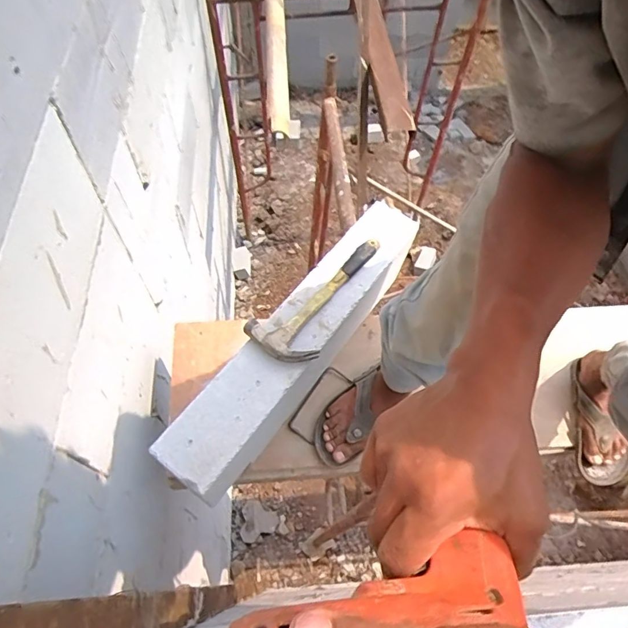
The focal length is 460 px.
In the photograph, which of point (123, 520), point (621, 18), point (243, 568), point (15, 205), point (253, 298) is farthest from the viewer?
point (253, 298)

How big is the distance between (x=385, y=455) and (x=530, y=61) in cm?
25.8

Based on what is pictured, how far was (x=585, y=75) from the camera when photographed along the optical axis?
0.255 metres

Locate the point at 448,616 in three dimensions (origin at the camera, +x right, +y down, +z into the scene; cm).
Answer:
(6.1, 13.7, 20.8)

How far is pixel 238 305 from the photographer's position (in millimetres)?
2767

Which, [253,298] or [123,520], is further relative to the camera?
[253,298]

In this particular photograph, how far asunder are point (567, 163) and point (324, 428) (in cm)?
60.8

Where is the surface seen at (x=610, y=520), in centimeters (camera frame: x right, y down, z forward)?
(113.1, 78.6, 175.4)

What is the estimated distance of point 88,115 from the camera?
2.189 ft

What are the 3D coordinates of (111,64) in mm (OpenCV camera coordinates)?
(-342, -422, 764)

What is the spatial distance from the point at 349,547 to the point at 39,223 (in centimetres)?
216.6

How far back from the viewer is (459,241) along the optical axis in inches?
17.88

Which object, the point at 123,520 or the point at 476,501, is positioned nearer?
the point at 476,501

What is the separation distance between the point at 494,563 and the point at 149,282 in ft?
2.970

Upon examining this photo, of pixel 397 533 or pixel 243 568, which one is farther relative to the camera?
pixel 243 568

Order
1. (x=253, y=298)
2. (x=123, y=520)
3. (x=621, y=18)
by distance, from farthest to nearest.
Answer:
(x=253, y=298) → (x=123, y=520) → (x=621, y=18)

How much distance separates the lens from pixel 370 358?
91.9cm

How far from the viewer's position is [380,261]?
0.788 meters

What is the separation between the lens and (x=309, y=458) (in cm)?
81.0

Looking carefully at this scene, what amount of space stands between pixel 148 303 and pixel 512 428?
86.7 cm

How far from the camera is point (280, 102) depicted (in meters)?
1.379

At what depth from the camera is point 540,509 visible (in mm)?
249

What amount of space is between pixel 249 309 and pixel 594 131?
8.264ft
